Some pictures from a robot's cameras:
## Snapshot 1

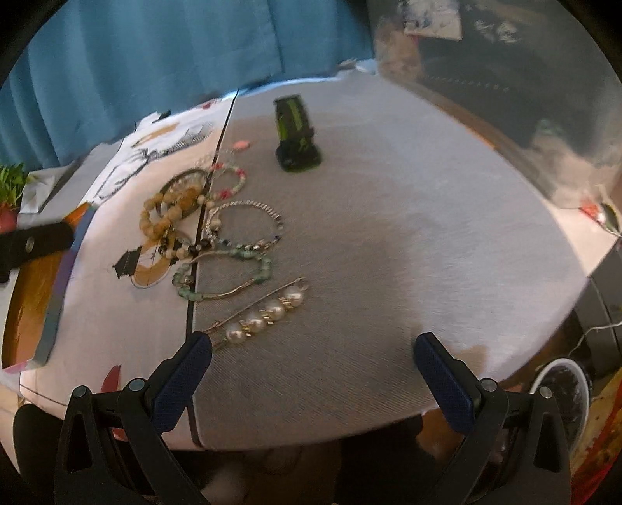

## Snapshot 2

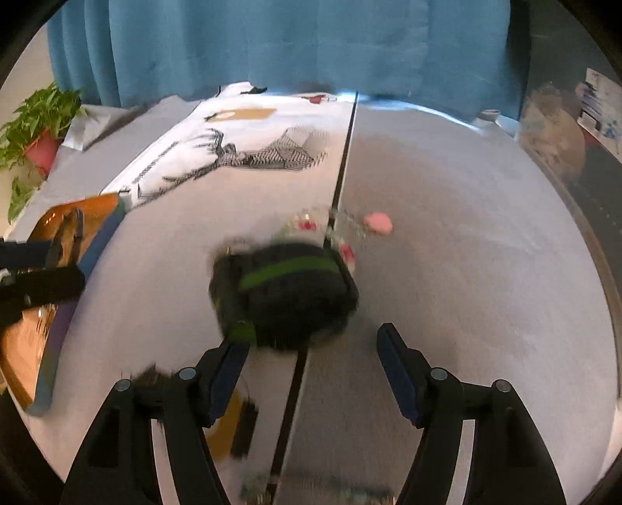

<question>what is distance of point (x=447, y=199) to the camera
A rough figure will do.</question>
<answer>Close to 19 cm.</answer>
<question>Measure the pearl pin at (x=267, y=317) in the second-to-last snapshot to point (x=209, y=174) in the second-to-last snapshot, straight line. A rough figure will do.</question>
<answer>About 18 cm.</answer>
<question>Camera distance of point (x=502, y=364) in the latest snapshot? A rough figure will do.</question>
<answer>It's about 10 cm away.</answer>
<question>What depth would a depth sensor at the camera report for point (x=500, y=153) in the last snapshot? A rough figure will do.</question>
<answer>Depth: 26 cm.</answer>
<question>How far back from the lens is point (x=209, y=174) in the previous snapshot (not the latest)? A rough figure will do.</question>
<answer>Point (x=209, y=174) in the previous snapshot (not the latest) sits about 23 cm away.</answer>
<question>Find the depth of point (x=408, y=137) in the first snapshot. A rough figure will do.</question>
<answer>Somewhere near 24 cm.</answer>
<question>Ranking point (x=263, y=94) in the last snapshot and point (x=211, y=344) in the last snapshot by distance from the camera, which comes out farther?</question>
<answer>Point (x=263, y=94) in the last snapshot is further away.</answer>
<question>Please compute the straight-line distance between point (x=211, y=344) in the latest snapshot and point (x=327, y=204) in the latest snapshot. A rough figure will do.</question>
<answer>Straight line: 13 cm.</answer>
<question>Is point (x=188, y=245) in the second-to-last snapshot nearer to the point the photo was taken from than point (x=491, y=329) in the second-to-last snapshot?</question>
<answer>No.</answer>
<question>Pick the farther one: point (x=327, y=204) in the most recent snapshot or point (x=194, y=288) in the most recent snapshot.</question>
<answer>Point (x=327, y=204) in the most recent snapshot sits farther back.</answer>
